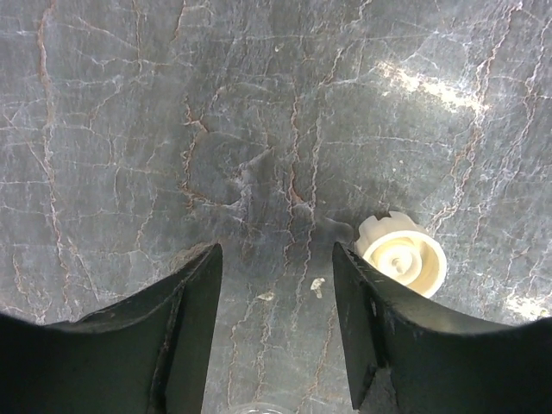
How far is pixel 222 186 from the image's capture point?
0.493 feet

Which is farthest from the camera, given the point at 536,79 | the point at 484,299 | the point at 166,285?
the point at 484,299

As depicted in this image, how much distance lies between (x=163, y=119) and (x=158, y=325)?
0.097 metres

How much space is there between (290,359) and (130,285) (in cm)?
9.1

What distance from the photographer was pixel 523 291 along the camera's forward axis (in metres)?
0.156

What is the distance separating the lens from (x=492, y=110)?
13.2 cm

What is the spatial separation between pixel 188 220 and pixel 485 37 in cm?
14.1

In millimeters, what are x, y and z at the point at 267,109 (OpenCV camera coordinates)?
(-5, -41, 138)

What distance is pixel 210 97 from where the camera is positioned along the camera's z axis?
13.8 cm

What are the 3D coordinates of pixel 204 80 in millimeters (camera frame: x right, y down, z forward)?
(-31, -52, 136)

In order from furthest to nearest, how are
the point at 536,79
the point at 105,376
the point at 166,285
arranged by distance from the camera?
the point at 536,79
the point at 166,285
the point at 105,376

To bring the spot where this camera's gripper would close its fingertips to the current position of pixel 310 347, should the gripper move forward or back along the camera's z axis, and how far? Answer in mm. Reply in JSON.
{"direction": "forward", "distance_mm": 25}

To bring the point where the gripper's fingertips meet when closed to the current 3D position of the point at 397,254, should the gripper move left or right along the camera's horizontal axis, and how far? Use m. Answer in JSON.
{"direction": "right", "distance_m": 0.049}

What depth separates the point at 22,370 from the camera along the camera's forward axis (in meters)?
0.039

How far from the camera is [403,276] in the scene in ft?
0.460

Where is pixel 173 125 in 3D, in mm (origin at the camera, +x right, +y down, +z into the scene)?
(-45, -35, 143)

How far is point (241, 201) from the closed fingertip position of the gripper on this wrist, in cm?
2.7

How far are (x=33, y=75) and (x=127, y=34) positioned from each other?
46mm

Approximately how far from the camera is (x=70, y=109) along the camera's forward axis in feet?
0.473

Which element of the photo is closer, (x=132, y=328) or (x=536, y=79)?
(x=132, y=328)

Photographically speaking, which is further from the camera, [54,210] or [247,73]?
[54,210]

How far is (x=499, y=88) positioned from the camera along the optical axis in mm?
129

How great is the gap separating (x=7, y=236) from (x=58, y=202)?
0.120 feet

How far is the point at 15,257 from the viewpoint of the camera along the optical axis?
0.170 m

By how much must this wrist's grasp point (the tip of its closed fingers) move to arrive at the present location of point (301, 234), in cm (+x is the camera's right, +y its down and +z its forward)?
(1.1, -0.7, 0.6)
